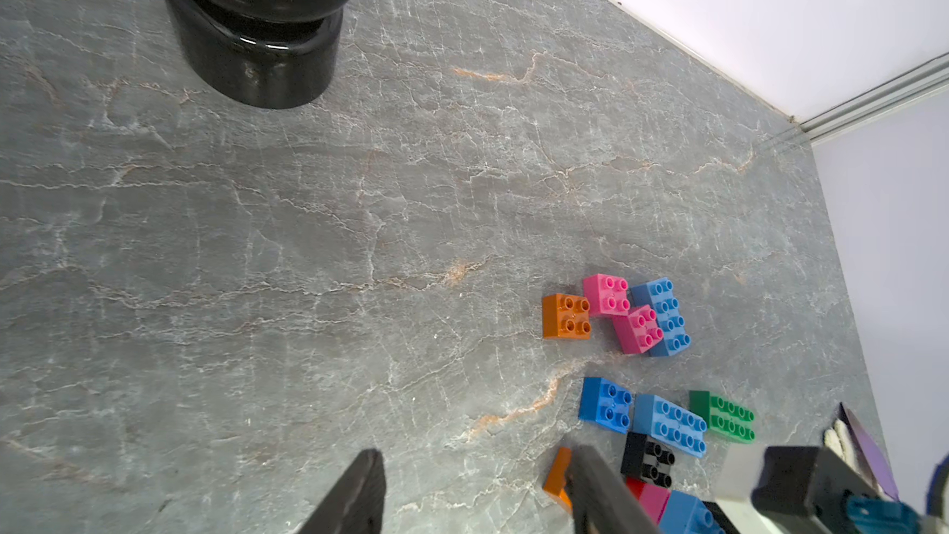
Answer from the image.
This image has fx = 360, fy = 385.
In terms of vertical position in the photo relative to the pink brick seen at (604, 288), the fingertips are further down.
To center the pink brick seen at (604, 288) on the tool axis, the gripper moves 4 inches to the right and 3 inches down.
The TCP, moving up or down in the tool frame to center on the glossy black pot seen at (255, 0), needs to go 4 inches up.
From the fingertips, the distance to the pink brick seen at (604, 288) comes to 10 inches.
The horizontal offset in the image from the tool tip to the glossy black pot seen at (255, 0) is 4 inches to the left.
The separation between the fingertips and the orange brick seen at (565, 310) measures 8 inches.
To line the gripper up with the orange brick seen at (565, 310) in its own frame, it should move 3 inches to the right and 3 inches down.
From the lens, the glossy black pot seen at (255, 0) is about 6 inches away.
